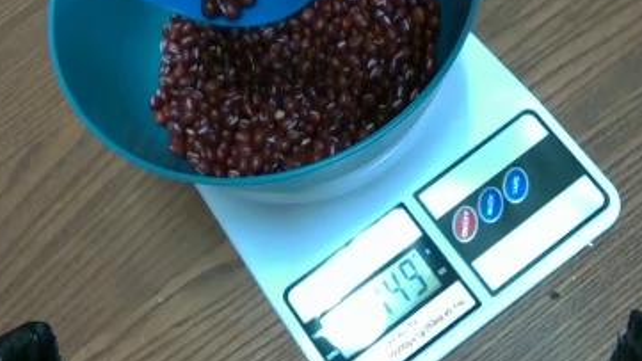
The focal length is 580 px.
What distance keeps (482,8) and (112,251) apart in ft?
0.767

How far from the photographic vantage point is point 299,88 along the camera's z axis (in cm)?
25.5

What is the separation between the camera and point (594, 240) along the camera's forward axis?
0.258 meters

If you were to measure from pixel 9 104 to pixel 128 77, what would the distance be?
0.440ft

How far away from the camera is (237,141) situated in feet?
0.799

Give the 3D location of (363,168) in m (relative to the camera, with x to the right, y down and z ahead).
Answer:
(0.019, -0.006, 0.250)

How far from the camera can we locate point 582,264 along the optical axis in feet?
0.842

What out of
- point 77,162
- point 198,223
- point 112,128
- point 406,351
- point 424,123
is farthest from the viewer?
point 77,162

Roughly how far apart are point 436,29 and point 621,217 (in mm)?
121

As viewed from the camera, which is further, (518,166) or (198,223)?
(198,223)

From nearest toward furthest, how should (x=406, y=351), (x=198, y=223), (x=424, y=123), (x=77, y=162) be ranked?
1. (x=406, y=351)
2. (x=424, y=123)
3. (x=198, y=223)
4. (x=77, y=162)

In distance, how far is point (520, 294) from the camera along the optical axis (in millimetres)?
246

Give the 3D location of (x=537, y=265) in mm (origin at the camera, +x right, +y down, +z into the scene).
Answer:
(94, 37, 247)

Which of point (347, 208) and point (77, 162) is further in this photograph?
point (77, 162)

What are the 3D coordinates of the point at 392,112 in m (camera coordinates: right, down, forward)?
(0.029, -0.028, 0.236)

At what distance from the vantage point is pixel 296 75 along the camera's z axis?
25.8 cm

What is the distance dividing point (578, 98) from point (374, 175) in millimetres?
112

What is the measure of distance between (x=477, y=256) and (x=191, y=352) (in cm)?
14.2

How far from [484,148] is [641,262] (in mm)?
85

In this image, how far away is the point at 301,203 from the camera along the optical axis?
267mm

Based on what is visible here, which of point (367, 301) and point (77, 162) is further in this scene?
point (77, 162)

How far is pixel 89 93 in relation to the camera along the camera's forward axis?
225 millimetres

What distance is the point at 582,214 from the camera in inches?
9.77
